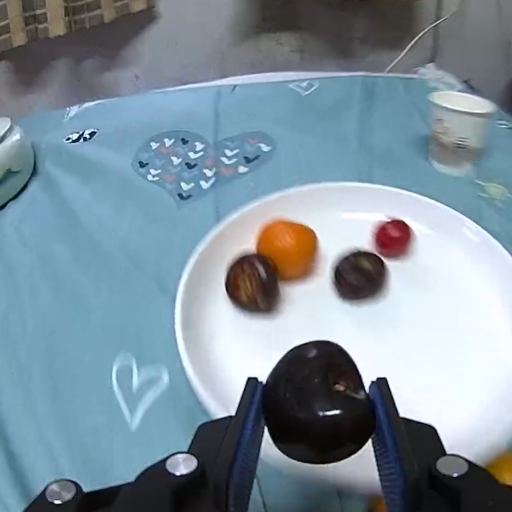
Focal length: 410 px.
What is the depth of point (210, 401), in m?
0.21
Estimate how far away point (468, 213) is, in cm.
38.2
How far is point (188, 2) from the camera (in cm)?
81.5
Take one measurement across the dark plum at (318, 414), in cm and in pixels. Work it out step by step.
True size ≈ 3.6 cm
Endpoints: (292, 348), (337, 461)
Size in pixels = √((337 − 292)² + (461 − 348)²) = 122 px
